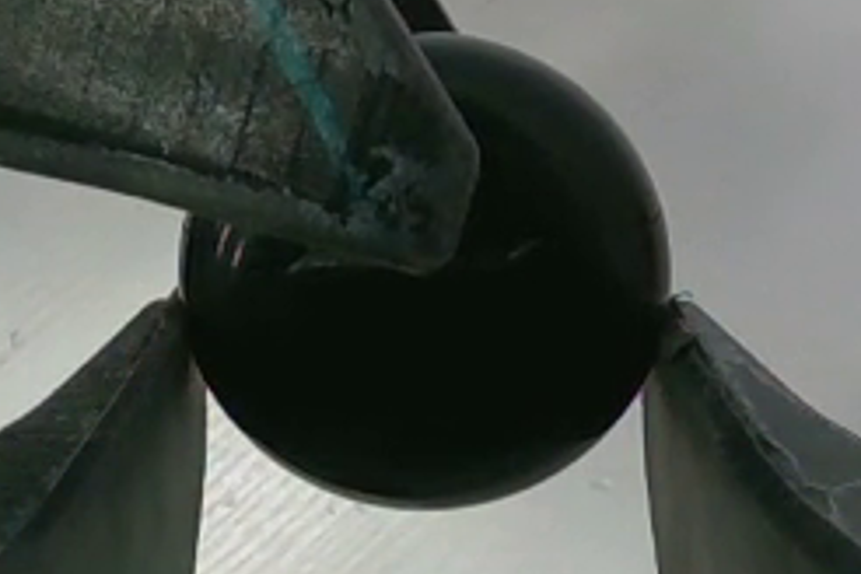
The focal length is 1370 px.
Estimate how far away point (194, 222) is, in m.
0.13
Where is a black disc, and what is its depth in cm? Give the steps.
Location: (442, 386)
Edge pixels: (257, 440), (629, 142)
Size in the image = √((629 - 257)² + (440 - 142)²) = 477 px
Real size ≈ 4.5 cm
Depth = focal length × real size / size in the image = 1370 × 4.5 / 477 = 12.9 cm
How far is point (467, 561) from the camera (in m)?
0.28
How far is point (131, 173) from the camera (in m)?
0.12
